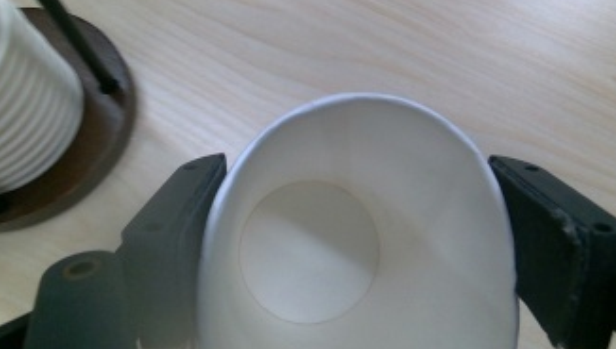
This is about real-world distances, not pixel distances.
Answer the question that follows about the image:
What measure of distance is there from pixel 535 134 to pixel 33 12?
0.247 metres

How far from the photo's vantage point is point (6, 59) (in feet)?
0.434

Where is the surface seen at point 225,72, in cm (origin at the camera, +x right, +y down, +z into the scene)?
(-4.0, -5.0, 20.0)

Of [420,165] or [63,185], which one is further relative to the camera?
[63,185]

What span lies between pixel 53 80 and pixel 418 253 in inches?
5.78

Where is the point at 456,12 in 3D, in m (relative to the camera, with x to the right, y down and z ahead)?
(0.080, -0.088, 0.216)

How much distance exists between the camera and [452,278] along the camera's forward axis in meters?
0.097

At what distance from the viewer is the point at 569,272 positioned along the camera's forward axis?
6.8 cm

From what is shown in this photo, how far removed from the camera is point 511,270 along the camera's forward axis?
0.083 metres

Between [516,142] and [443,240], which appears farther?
[516,142]

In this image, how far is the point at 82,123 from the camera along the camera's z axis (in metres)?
0.177

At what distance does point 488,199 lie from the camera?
8.6cm

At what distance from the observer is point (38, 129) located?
0.155m

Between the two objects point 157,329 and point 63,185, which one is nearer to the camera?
point 157,329

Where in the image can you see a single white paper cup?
(358, 261)

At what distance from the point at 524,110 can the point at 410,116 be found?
0.138 meters

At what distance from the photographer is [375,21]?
0.695 feet

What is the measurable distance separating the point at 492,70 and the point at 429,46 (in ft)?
0.111
